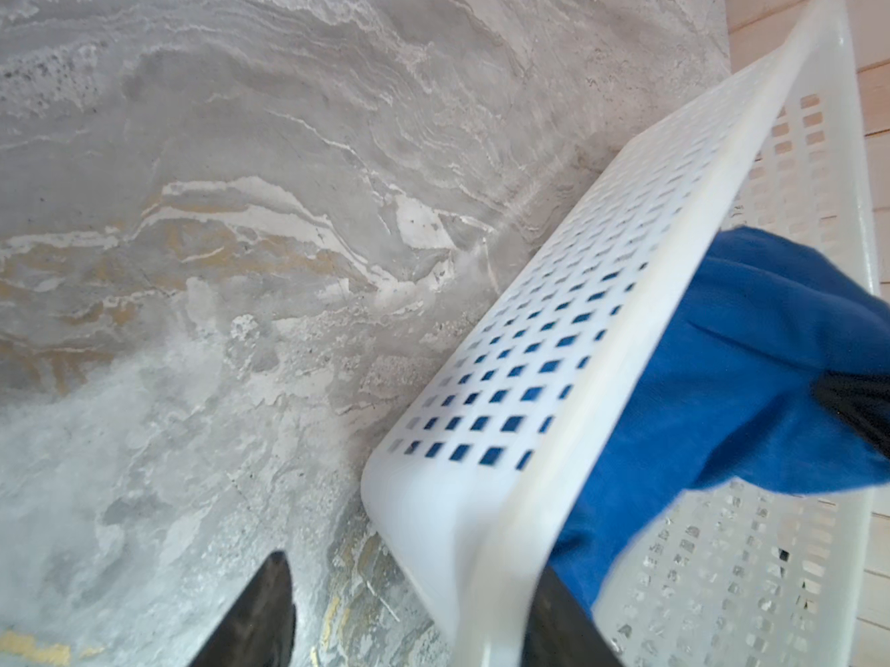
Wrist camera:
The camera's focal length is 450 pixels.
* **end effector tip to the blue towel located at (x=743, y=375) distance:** 0.19 m
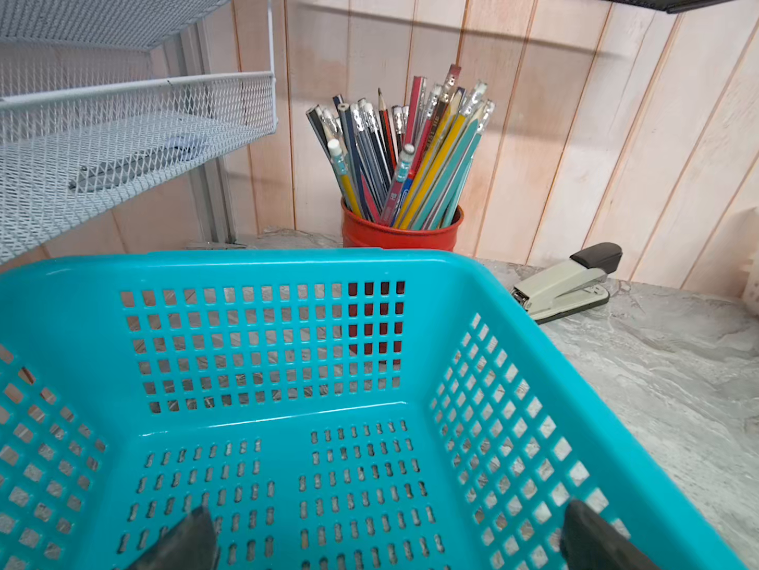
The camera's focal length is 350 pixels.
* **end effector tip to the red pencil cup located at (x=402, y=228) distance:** 0.20 m
